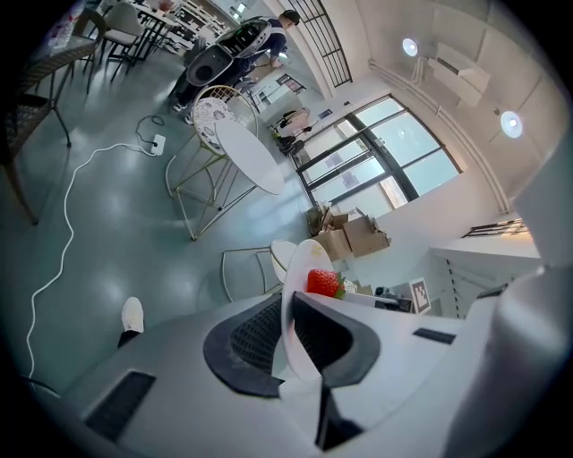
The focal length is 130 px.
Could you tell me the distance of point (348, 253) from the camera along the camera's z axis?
2.69 m

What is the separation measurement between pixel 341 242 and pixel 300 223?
3.120ft

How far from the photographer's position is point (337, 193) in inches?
150.89

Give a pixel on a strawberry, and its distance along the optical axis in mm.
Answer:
(323,283), 136 mm

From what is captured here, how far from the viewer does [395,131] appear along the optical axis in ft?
9.73

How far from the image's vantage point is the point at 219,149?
72.9cm

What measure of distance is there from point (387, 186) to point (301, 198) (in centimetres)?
244.2

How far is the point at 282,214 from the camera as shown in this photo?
7.501 feet

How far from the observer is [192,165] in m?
1.04

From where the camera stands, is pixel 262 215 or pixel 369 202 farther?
pixel 369 202

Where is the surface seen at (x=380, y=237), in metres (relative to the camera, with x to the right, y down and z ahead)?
(1.877, 0.191, 2.466)

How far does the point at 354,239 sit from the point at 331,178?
2.17 m

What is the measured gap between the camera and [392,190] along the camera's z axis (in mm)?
3081

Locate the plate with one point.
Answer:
(299, 265)

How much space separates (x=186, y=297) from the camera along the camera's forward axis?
635 mm

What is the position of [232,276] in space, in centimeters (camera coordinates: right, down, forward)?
(-43.8, 38.0, 97.6)

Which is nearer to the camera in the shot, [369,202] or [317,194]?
[369,202]

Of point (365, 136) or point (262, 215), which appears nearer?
point (262, 215)

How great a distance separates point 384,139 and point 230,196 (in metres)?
4.58
